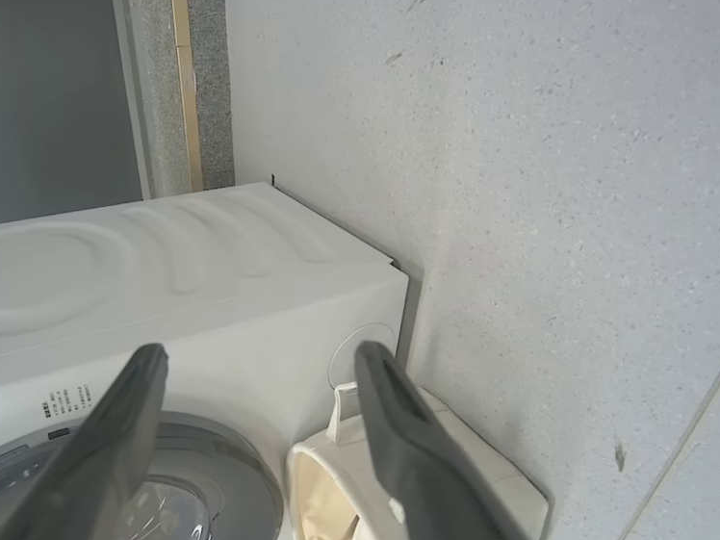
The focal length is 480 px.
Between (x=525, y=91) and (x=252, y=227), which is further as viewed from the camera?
(x=252, y=227)

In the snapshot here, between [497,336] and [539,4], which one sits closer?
[539,4]

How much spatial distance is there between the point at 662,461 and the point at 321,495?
17.06 inches

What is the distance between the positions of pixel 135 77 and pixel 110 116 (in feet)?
0.402

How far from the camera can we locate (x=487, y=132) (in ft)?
1.732

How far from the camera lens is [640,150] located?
0.413 meters

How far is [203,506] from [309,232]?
16.58 inches

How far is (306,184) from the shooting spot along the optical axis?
0.853 m

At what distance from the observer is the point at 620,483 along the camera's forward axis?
473 millimetres

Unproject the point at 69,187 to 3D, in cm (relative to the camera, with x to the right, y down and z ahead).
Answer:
(-77.1, -22.5, 114.5)

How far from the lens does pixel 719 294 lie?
1.265 ft

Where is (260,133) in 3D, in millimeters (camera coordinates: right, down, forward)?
(-204, -281, 959)

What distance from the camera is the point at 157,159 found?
1188 millimetres

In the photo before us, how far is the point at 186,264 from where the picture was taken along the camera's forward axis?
1.969ft

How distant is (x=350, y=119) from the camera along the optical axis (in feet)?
2.350

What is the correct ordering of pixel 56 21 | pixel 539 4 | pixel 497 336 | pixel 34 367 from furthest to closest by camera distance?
pixel 56 21 → pixel 497 336 → pixel 539 4 → pixel 34 367

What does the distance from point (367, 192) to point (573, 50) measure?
1.084 feet

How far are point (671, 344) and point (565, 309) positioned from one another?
0.295ft

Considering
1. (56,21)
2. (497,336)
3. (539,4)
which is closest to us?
(539,4)

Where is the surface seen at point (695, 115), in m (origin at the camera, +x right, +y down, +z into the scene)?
(0.232, -0.108, 0.379)

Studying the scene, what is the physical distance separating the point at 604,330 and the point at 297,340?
0.311m

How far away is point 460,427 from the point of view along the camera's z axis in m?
0.606
